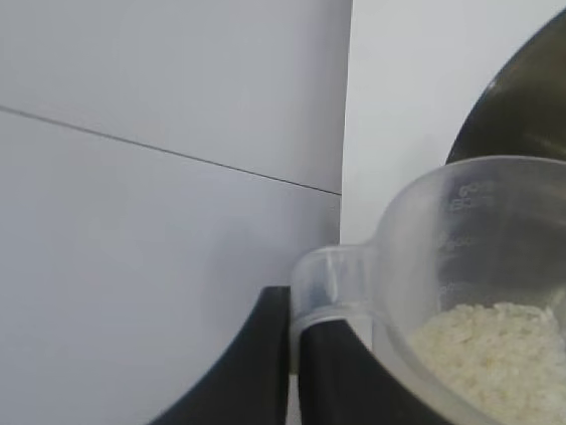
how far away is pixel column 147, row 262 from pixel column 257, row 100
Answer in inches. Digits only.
8.4

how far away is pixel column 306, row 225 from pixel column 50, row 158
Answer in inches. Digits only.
9.8

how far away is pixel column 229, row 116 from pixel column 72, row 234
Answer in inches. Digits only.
7.7

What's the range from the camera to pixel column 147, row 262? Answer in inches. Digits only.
17.9

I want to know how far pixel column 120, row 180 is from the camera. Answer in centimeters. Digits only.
46.1

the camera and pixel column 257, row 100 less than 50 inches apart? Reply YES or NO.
YES

